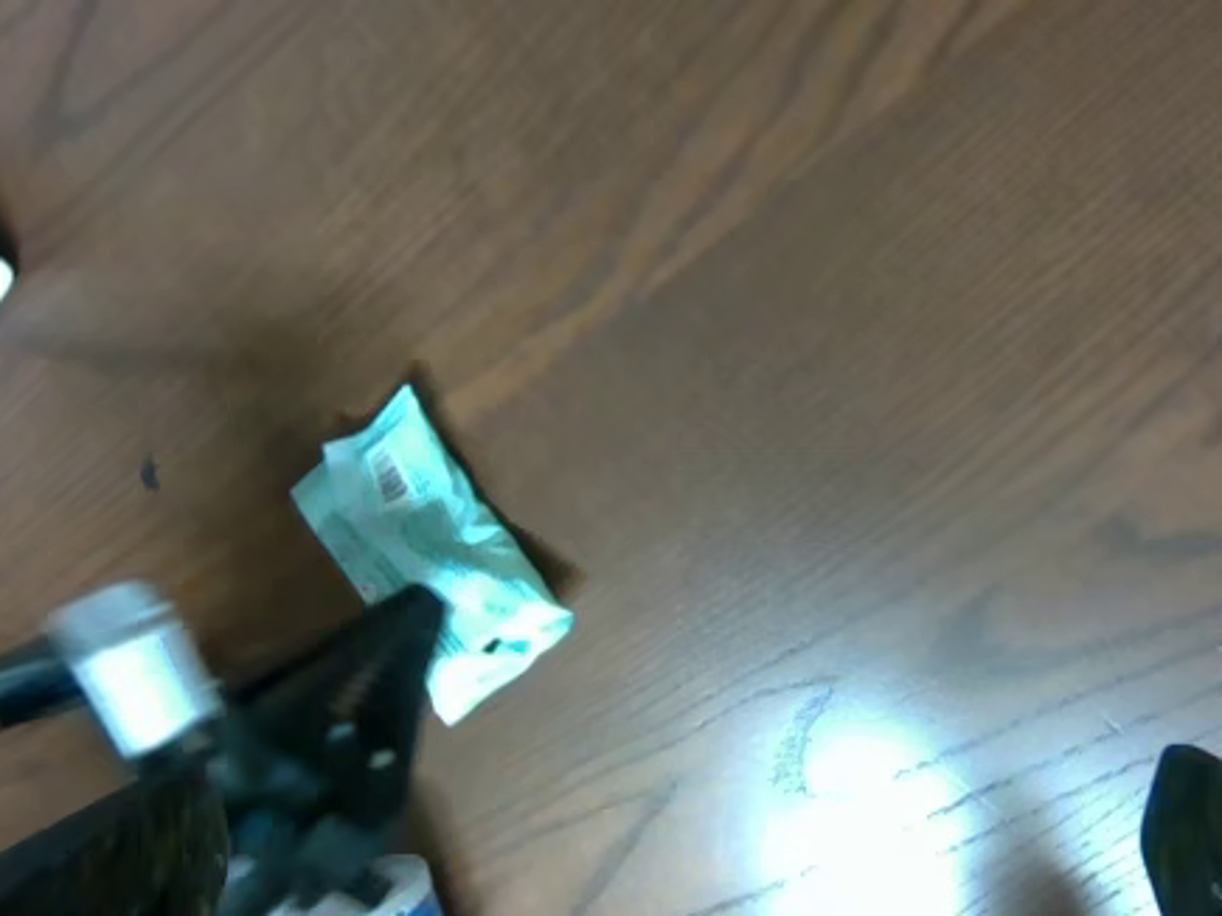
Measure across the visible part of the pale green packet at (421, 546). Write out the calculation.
Physical span ≈ 12.9 cm
Edge pixels: (346, 438), (512, 675)
Apparent span = √((512 − 346)² + (675 − 438)²) = 289 px
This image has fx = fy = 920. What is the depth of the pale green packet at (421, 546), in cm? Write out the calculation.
Distance from the camera = focal length × physical span ÷ apparent span = 920 × 12.9 ÷ 289 = 41.1 cm
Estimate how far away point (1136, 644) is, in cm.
35.8
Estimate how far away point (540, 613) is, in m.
0.391
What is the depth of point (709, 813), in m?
0.407
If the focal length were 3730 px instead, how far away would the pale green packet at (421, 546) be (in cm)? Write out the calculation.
Distance from the camera = focal length × physical span ÷ apparent span = 3730 × 12.9 ÷ 289 = 166.5 cm
